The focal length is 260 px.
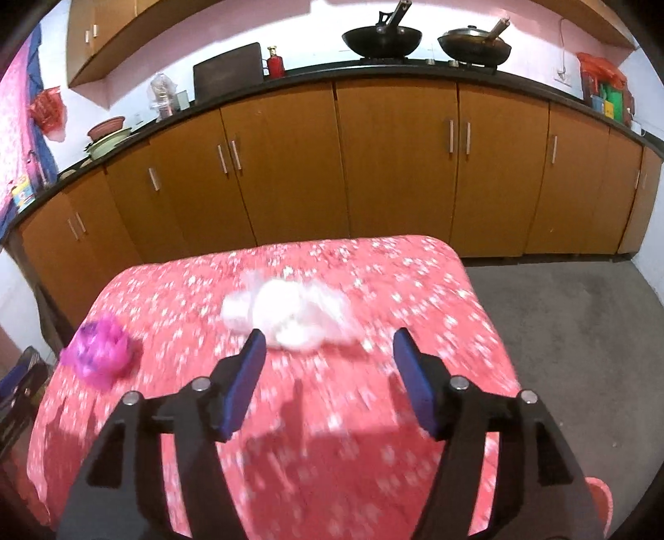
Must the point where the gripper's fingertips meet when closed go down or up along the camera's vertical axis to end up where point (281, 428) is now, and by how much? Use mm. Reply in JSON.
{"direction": "down", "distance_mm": 73}

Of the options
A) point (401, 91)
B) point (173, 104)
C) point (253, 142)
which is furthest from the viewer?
point (173, 104)

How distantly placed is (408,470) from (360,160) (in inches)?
31.49

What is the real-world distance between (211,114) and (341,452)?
945 millimetres

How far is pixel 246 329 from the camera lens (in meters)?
0.21

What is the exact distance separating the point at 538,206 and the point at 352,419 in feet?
3.49

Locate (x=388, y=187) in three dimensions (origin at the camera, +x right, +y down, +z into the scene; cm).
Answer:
(19.3, -28.1, 80.6)

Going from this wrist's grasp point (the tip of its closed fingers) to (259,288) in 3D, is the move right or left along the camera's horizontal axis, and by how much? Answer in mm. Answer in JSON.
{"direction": "left", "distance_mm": 60}

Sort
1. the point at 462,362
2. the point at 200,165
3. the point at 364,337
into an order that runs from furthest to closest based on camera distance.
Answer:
the point at 200,165 > the point at 364,337 > the point at 462,362

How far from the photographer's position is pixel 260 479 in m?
0.12

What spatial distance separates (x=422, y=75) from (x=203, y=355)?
840 mm

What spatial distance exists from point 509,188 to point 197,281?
3.216ft

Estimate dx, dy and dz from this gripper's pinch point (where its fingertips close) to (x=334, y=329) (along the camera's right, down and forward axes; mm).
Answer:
(2, 2, 39)

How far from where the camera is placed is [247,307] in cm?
20.5

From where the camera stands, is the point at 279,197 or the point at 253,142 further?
the point at 279,197

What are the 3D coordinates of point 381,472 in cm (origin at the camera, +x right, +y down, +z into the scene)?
(3.1, 12.4, 11.9)

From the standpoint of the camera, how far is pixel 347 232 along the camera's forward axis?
93.6 cm

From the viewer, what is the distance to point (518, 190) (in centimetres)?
72.0

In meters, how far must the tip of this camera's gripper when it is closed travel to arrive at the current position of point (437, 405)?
0.07

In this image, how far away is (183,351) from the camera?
0.696 ft

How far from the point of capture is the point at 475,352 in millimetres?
174

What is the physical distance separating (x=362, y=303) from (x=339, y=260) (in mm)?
72

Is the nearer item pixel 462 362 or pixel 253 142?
pixel 462 362

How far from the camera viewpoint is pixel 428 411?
7.0 cm

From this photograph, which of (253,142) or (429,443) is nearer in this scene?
(429,443)

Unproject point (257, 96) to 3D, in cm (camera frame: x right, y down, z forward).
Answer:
(-23.2, -55.1, 64.3)

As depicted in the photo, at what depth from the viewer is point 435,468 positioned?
114mm
